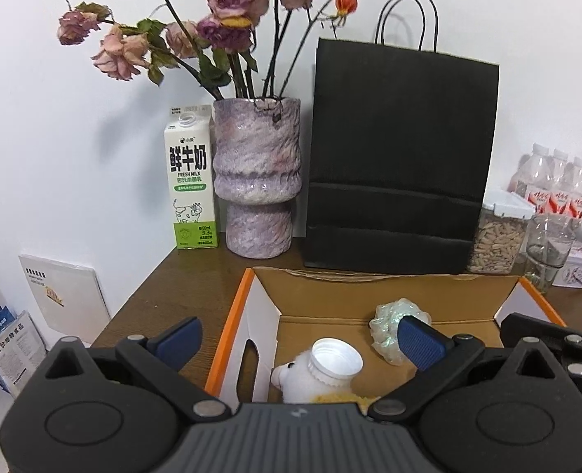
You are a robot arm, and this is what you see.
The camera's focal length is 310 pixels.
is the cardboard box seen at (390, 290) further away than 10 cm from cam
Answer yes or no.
Yes.
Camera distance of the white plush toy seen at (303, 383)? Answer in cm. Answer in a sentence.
The white plush toy seen at (303, 383) appears at a camera distance of 21.4 cm.
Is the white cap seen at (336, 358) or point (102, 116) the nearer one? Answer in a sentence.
Weighing the white cap seen at (336, 358) against point (102, 116) for camera distance, the nearer is the white cap seen at (336, 358).
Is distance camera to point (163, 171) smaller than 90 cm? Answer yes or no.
Yes.
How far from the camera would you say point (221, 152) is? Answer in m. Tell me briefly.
The z-distance from the camera to point (221, 152) is 0.421 m.
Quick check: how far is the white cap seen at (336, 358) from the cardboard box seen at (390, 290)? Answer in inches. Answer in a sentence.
The white cap seen at (336, 358) and the cardboard box seen at (390, 290) are 5.1 in apart.
